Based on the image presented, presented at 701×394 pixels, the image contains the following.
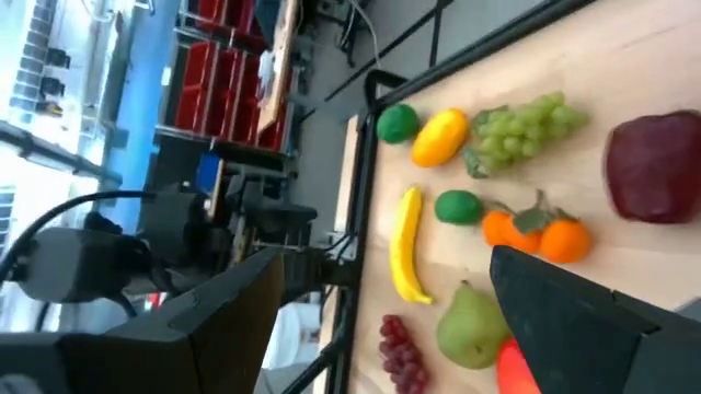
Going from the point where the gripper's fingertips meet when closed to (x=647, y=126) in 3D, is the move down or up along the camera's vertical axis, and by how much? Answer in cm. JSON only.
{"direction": "up", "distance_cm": 7.1}

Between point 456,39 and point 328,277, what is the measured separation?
67.28 inches

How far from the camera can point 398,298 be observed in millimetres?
609

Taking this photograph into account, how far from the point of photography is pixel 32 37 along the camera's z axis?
318.8cm

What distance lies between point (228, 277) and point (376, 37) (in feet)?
10.442

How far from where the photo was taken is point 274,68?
2662 millimetres

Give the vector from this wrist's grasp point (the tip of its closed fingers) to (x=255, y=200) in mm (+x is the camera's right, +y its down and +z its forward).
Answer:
(-108, -17, 250)

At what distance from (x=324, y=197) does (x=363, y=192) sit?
271.5 centimetres

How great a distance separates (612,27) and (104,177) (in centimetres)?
498.2

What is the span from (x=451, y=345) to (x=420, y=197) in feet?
0.842

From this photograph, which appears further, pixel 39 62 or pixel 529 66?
pixel 39 62

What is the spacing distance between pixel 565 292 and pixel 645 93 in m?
0.335

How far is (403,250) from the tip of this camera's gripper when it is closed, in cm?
47.6

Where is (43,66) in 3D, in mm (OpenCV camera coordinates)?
(-2924, -1263, 3323)

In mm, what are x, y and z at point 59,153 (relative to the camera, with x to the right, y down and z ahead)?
(-2452, -383, 2940)

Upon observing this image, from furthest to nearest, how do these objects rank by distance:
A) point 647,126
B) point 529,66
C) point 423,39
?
point 423,39
point 529,66
point 647,126

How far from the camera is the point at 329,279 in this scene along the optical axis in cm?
72.2

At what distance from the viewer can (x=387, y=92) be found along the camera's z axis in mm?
712

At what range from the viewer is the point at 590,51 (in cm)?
35.8

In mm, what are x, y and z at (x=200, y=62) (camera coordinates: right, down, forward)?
(-1773, -1606, 4138)

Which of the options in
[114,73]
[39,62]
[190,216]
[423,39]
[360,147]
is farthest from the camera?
[114,73]

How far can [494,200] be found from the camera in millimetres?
446

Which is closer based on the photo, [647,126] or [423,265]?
[647,126]

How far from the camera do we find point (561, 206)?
0.363 m

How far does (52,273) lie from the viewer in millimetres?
271

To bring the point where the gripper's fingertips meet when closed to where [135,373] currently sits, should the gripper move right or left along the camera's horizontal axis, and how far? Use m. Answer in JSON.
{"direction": "left", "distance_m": 0.039}

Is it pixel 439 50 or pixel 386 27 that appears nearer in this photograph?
pixel 439 50
